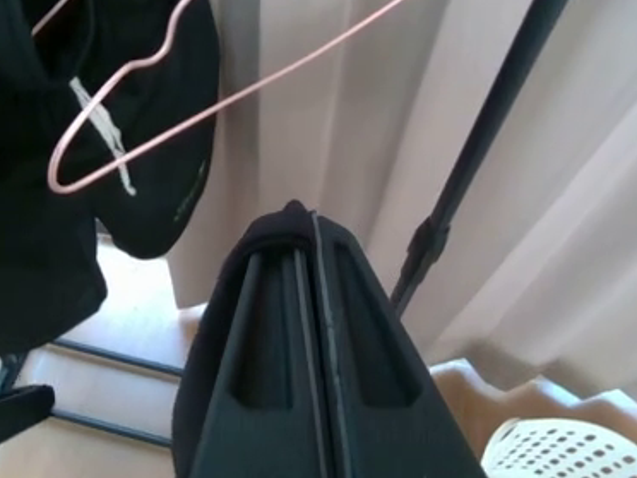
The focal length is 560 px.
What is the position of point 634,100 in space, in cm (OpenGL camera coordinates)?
(36.9, 16.2, -69.3)

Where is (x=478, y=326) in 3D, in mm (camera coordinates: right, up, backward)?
(334, -186, -1200)

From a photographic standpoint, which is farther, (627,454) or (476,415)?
(476,415)

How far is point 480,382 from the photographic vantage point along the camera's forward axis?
1.398m

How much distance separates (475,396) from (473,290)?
0.441m

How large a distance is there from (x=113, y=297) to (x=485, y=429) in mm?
968

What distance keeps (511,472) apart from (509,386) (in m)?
0.192

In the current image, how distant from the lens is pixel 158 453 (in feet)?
3.891

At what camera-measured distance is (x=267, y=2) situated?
654 mm

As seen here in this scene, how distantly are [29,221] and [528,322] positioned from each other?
96.4 cm

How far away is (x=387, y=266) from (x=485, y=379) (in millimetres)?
496

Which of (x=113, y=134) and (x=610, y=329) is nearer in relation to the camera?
(x=113, y=134)

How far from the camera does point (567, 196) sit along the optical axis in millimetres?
833

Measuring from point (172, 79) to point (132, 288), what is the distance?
881mm

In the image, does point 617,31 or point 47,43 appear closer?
point 47,43

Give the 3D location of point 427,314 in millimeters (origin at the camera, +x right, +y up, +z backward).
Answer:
(227, -161, -1196)

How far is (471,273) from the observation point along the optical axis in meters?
1.035

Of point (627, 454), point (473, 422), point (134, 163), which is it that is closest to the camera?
point (134, 163)

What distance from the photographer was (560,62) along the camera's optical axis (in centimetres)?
69.8

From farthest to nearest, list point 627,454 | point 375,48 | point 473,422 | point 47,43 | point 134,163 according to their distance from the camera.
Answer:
point 473,422
point 627,454
point 375,48
point 134,163
point 47,43

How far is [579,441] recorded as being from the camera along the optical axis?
3.526ft

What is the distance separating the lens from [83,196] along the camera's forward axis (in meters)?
0.558

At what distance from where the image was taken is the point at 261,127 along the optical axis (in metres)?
0.810
